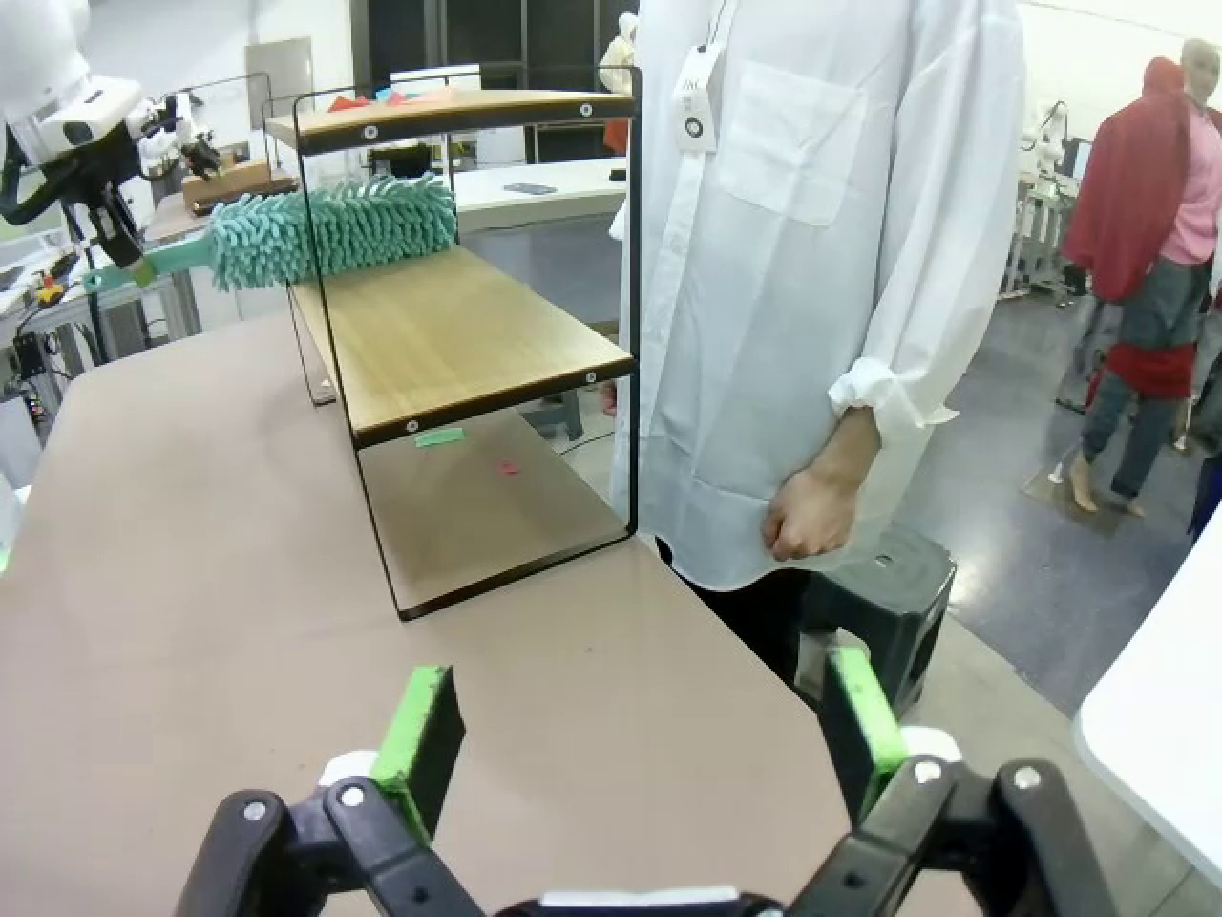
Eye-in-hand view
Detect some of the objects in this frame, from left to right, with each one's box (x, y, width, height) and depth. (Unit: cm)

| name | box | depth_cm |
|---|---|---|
| white table | [0, 313, 848, 604] | 49.6 |
| cardboard box | [181, 160, 90, 50] | 209.9 |
| white table | [454, 157, 174, 76] | 195.0 |
| clothed mannequin | [636, 0, 387, 684] | 51.7 |
| black plastic stool | [802, 525, 155, 191] | 111.8 |
| clothed mannequin | [1056, 57, 128, 356] | 149.6 |
| clothed mannequin | [1065, 40, 157, 476] | 143.2 |

